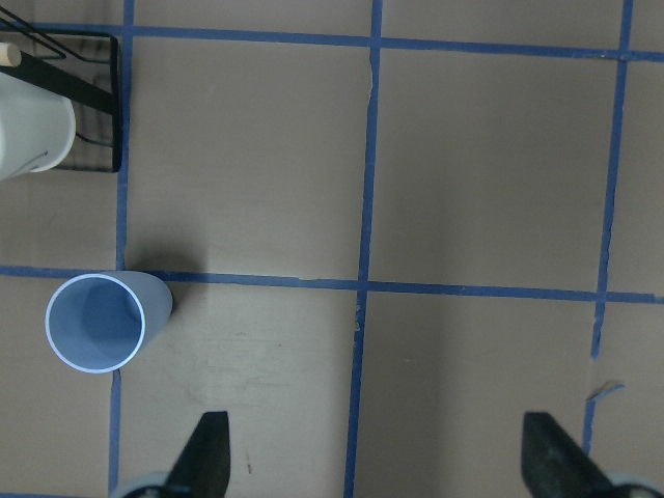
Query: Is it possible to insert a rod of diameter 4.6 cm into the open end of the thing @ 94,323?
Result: Yes
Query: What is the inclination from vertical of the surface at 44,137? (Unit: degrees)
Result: 2
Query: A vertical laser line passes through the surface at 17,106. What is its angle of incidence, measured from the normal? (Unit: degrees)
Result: 84
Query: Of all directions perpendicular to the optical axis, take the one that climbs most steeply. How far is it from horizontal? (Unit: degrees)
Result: 3
